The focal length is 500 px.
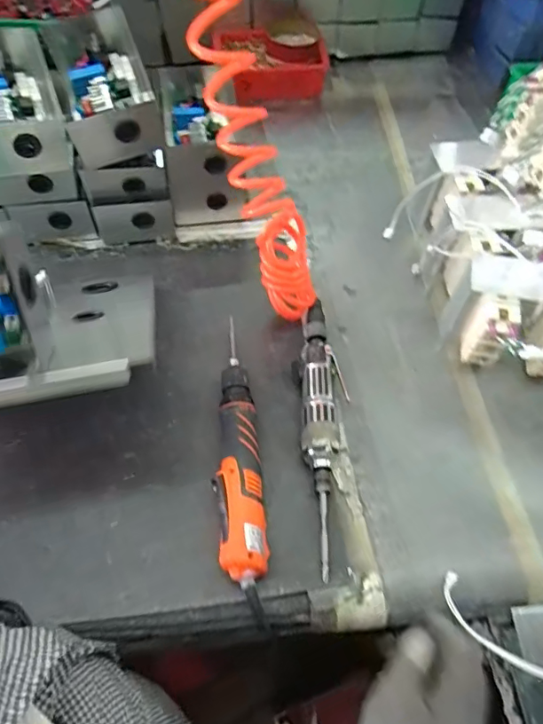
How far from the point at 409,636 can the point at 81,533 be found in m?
0.331

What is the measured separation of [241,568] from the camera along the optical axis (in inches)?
18.48

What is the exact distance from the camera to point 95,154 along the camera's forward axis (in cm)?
59.9

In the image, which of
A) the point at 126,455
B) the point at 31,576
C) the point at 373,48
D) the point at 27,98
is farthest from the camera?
the point at 373,48

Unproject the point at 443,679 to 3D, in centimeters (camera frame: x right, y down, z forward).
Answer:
(12.6, 23.2, 36.7)

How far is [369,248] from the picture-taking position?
745mm

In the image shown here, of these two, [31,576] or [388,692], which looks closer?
[388,692]

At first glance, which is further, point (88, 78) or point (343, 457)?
point (88, 78)

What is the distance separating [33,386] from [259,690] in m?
1.028

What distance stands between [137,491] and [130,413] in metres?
0.093

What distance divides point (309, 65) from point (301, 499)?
2.534 ft

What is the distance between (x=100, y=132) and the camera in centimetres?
57.4

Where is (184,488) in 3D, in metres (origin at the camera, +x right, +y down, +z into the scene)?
(-0.094, 0.137, 0.545)

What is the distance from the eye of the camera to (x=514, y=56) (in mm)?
920

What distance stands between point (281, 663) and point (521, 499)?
0.806 m

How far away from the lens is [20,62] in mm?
669

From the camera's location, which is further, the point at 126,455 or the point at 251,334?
the point at 251,334

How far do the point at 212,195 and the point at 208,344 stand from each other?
0.737 ft

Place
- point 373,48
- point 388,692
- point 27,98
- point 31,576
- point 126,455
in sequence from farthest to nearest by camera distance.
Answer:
point 373,48, point 27,98, point 126,455, point 31,576, point 388,692

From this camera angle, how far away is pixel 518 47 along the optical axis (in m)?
0.906

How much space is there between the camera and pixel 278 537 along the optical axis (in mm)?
523

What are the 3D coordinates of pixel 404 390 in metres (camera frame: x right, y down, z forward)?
(0.162, 0.035, 0.615)

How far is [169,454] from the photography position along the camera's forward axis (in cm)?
56.5
